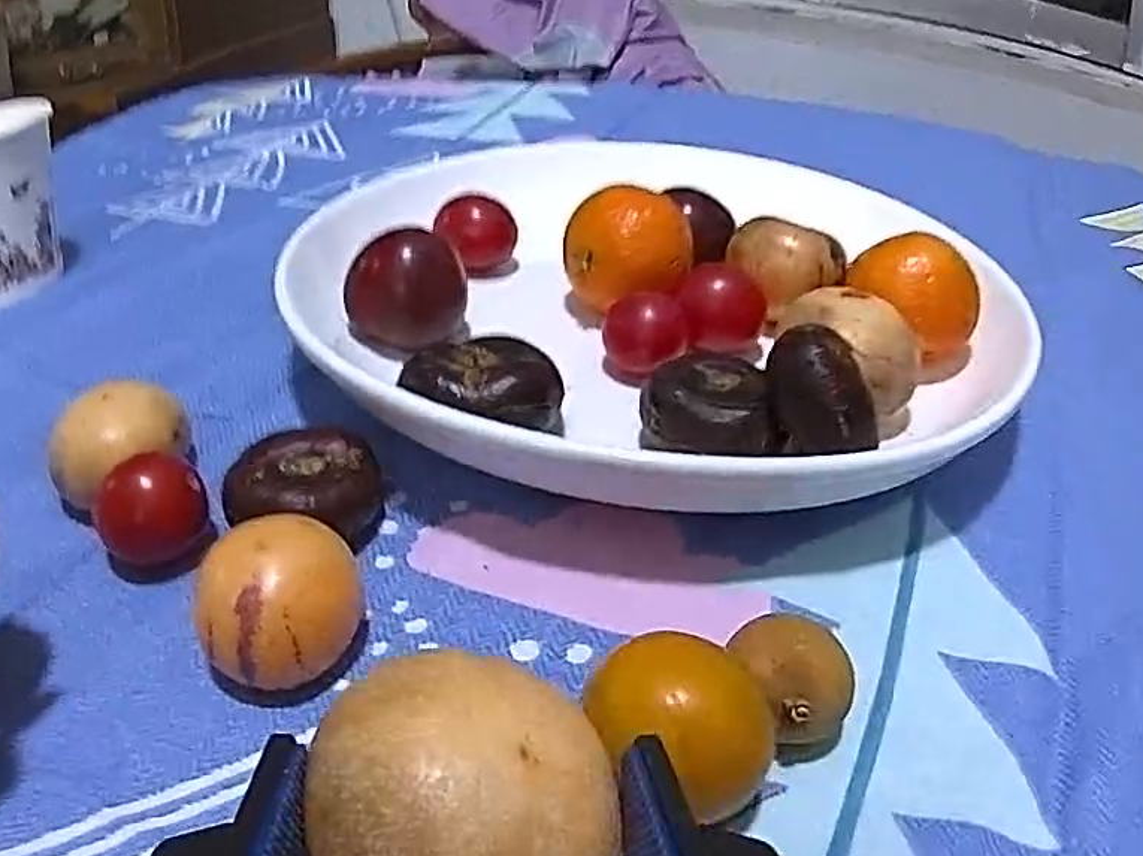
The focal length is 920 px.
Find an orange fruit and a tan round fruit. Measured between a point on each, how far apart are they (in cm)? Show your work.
Orange fruit: at (625, 239), depth: about 28.3 cm
Tan round fruit: at (459, 786), depth: about 11.2 cm
Gap across the image: about 13.5 cm
Depth gap = 28.3 - 11.2 = 17.1 cm
Straight-line distance = sqrt(gap across the image^2 + depth gap^2) = sqrt(13.5^2 + 17.1^2) = 21.8 cm
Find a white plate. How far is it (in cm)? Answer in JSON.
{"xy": [592, 462], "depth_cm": 20.3}
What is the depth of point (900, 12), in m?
1.152
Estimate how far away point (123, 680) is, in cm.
20.5
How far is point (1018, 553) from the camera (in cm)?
22.3
